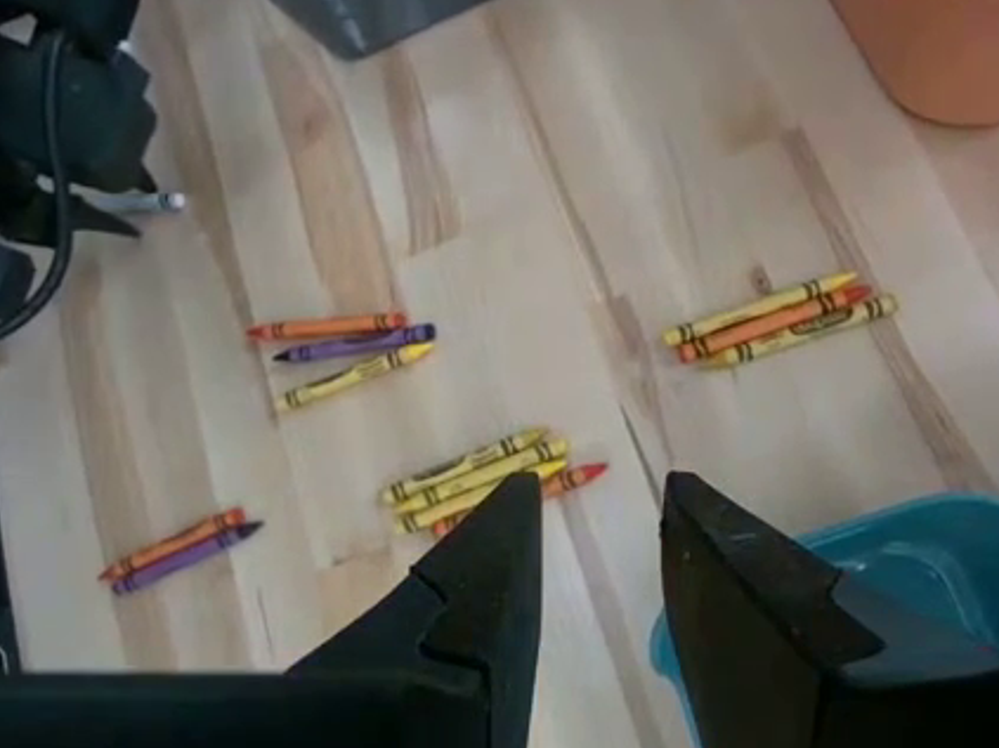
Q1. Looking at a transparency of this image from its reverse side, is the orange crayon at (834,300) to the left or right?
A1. Left.

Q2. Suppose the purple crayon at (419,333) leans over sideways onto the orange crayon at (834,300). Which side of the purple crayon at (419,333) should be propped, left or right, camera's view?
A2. Right.

